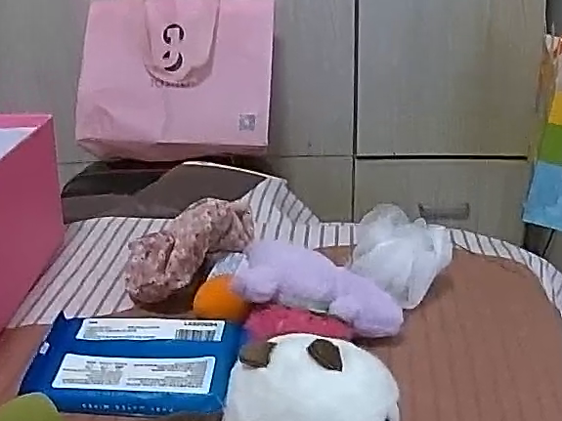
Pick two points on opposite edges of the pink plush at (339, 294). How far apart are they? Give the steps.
Real span: about 10.1 cm
Edges: (245, 264), (402, 314)
Apparent span = sqrt((402 - 245)^2 + (314 - 264)^2) = 165 px
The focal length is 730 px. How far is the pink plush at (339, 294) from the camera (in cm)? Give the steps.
Distance from the camera = focal length * real span / apparent span = 730 * 10.1 / 165 = 44.7 cm
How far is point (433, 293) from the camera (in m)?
0.525
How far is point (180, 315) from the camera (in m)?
0.491
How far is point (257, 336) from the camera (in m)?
0.411
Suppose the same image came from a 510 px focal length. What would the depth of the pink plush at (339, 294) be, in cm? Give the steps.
Distance from the camera = focal length * real span / apparent span = 510 * 10.1 / 165 = 31.2 cm
